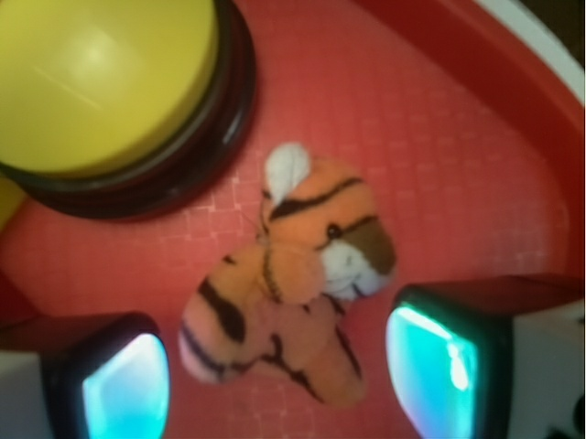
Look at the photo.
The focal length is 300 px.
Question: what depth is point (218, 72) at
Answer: 0.075m

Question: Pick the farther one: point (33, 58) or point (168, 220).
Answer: Point (168, 220)

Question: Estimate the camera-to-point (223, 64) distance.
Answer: 0.075m

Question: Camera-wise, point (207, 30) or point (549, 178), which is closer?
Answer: Point (207, 30)

